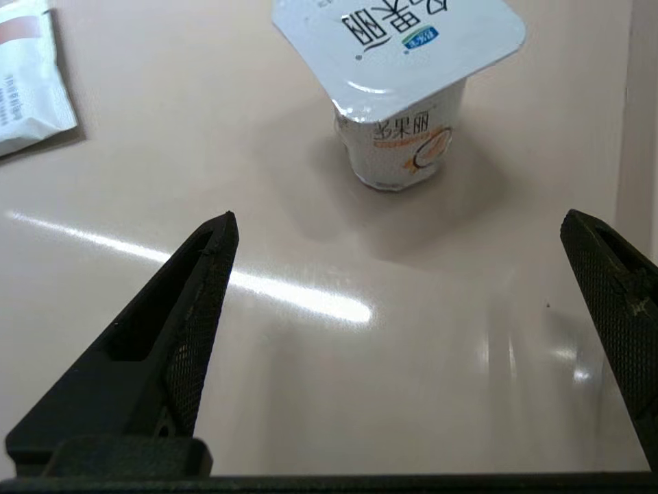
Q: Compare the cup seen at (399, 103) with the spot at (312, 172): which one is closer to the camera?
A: The cup seen at (399, 103) is closer to the camera.
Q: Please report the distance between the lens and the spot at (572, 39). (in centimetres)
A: Depth: 20.6 centimetres.
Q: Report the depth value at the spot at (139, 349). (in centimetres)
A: I'd estimate 8.5 centimetres.
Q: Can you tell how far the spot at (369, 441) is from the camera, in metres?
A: Estimated at 0.142 metres.
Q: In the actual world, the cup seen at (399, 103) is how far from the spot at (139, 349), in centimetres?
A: I get 9.2 centimetres.
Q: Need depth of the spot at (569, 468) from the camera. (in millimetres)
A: About 131 millimetres.
